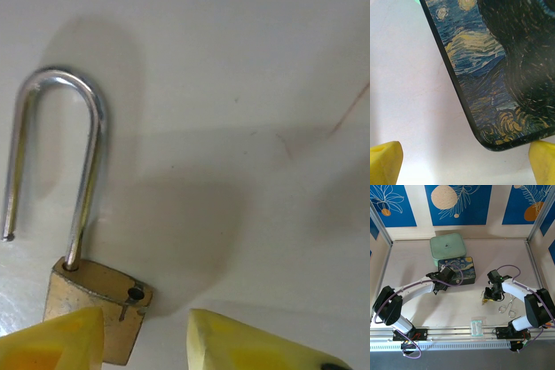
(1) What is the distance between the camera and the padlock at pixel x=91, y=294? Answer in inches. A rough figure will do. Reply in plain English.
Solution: Depth: 4 inches.
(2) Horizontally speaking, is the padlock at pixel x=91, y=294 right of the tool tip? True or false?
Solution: false
